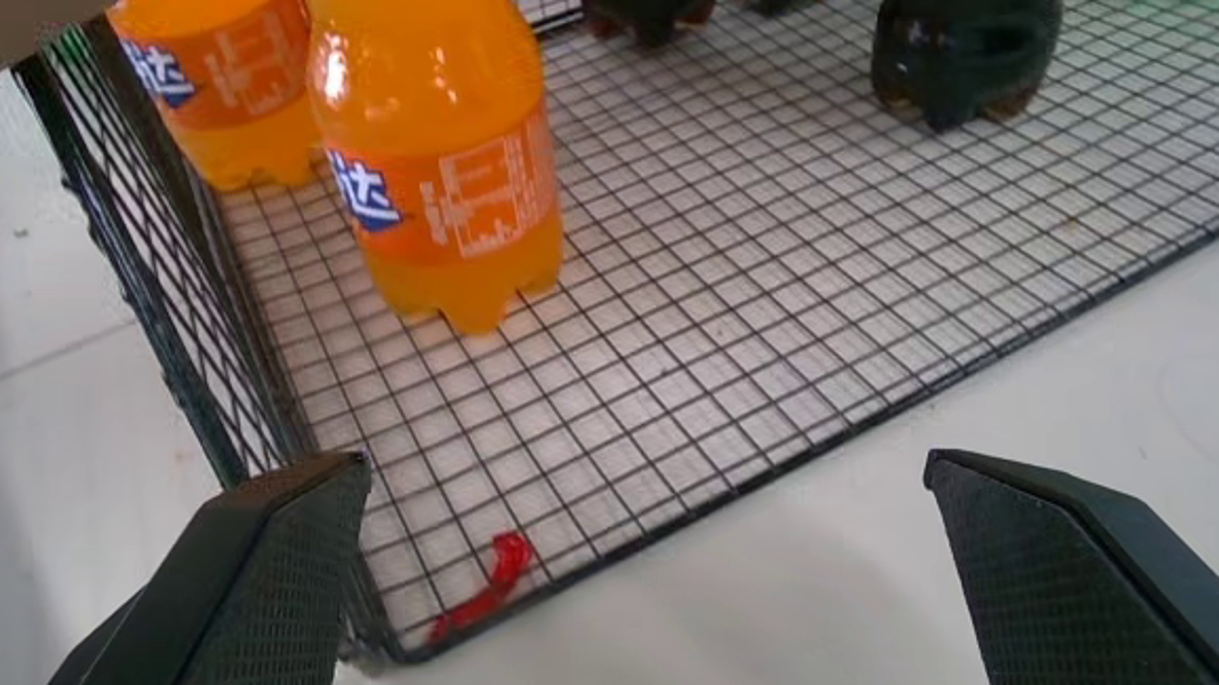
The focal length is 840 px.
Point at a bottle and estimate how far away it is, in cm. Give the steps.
Position in the image: (427, 55)
Edge pixels: (320, 125), (541, 80)
Size in pixels = √((541 - 320)² + (125 - 80)²) = 226 px
True size ≈ 5.7 cm
Depth = focal length · true size / size in pixels = 840 · 5.7 / 226 = 21.2 cm
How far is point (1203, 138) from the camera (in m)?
0.284
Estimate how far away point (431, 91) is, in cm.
20.2
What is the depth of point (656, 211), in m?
0.288
